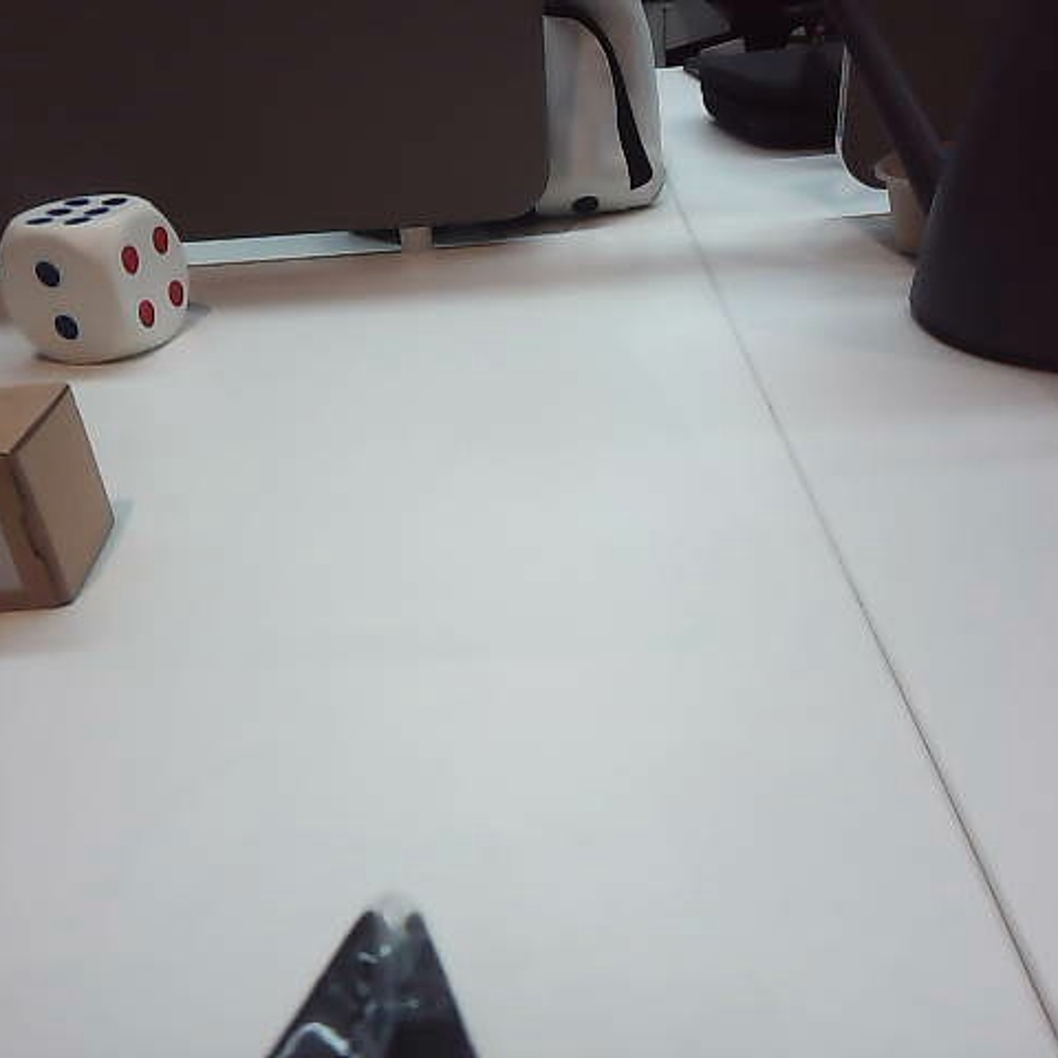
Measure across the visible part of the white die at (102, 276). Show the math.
Real span ≈ 10.7 cm
Endpoints: (3, 293), (186, 263)
Apparent span = √((186 − 3)² + (293 − 263)²) = 185 px
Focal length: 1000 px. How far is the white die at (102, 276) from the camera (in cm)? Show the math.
Distance from the camera = focal length × real span ÷ apparent span = 1000 × 10.7 ÷ 185 = 57.8 cm
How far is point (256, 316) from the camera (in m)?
0.653
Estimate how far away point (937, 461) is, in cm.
42.6
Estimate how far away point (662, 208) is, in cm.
79.0
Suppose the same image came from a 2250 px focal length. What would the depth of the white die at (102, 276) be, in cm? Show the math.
Distance from the camera = focal length × real span ÷ apparent span = 2250 × 10.7 ÷ 185 = 130.1 cm
